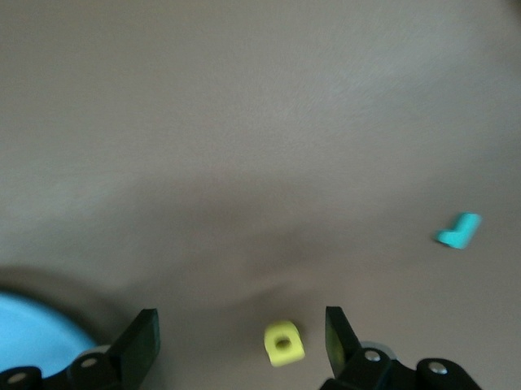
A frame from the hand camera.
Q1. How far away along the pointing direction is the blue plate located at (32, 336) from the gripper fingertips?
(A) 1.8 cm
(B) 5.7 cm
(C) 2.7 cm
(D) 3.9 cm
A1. D

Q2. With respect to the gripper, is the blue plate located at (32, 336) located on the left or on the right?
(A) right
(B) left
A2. B

